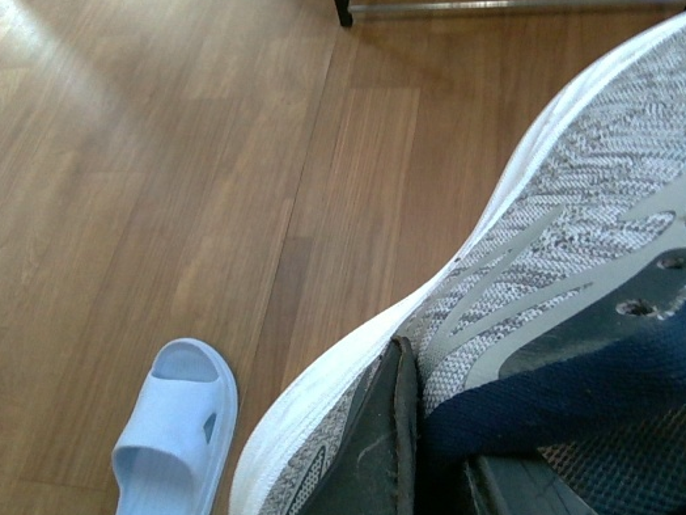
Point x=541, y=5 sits 28.8 inches from the camera.
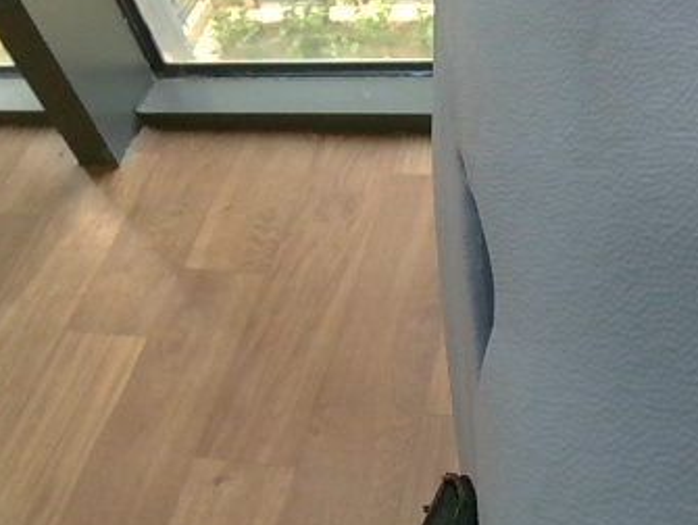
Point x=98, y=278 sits 41.6 inches from the camera.
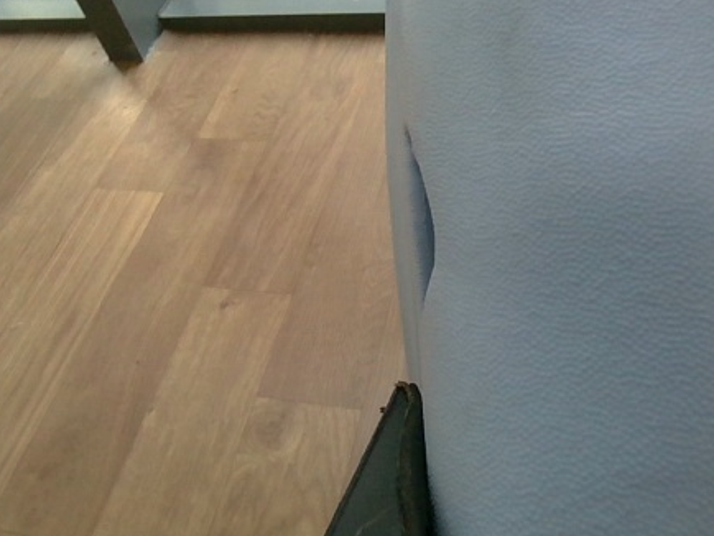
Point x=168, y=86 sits 40.7 inches from the camera.
